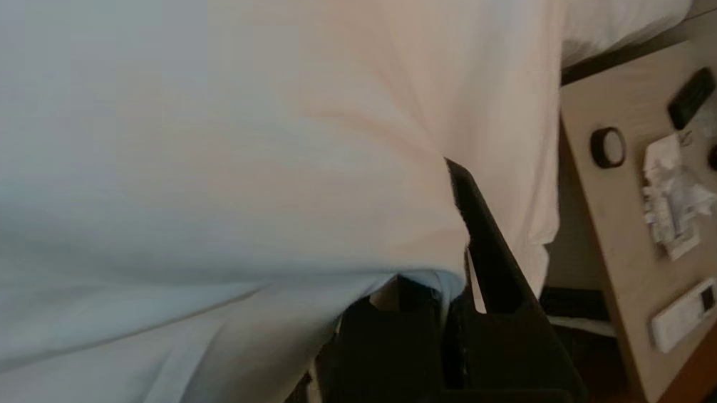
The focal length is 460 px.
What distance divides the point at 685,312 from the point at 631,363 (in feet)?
0.456

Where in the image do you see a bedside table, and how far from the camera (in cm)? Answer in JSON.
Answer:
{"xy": [618, 233], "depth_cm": 60.7}

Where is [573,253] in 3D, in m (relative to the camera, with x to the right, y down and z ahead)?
(0.373, 0.090, 0.769)

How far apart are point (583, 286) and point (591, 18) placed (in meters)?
0.465

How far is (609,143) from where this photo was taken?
23.10 inches

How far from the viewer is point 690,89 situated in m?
0.750

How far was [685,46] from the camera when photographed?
77.8 centimetres

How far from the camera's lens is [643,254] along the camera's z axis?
63.7cm

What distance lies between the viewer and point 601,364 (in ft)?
2.601

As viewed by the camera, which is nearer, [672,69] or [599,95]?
[599,95]

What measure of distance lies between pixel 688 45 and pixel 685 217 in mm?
349

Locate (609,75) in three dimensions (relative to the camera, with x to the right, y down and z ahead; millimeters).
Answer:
(362, -183, 630)

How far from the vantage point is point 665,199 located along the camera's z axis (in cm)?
64.5

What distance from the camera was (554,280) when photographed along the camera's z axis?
83.5 centimetres

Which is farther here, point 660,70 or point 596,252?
point 660,70

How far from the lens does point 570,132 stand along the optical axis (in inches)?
22.51

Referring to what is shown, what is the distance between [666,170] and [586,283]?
23.5 cm
